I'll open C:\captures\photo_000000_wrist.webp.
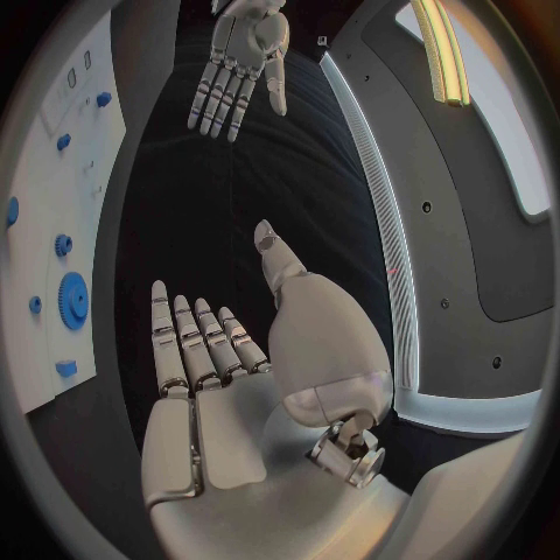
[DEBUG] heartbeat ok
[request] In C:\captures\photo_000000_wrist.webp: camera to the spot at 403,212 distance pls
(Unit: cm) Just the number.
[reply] 103.8
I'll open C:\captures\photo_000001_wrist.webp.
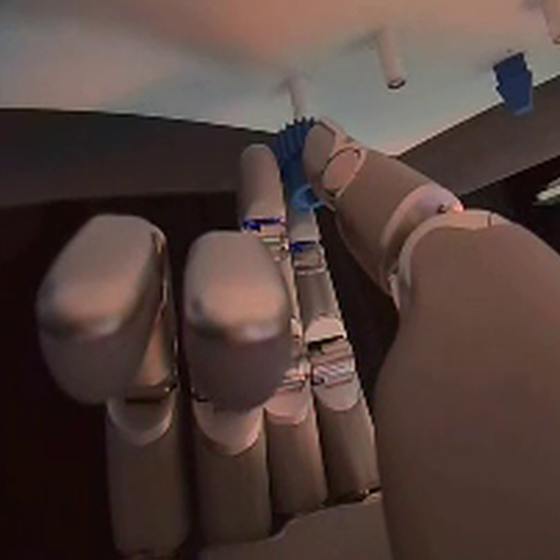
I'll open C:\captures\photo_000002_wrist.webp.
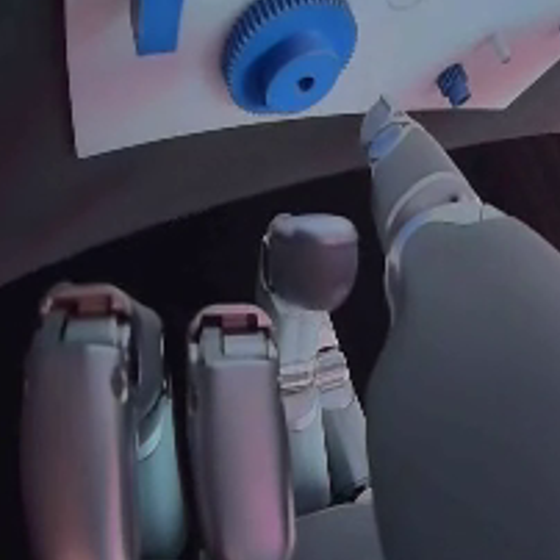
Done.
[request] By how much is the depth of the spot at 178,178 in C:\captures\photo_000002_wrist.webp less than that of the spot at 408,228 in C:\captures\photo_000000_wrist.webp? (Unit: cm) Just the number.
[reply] 77.7
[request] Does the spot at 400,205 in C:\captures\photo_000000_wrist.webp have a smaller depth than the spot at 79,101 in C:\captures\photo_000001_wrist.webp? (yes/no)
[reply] no
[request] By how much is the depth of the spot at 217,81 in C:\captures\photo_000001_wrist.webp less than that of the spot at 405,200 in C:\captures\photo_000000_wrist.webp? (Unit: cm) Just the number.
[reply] 87.6
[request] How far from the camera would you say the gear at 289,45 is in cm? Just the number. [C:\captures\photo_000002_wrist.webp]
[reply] 13.8
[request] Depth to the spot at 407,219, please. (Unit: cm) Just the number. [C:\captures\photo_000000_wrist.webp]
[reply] 101.0
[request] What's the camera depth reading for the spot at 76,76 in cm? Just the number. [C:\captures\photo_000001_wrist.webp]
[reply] 10.9
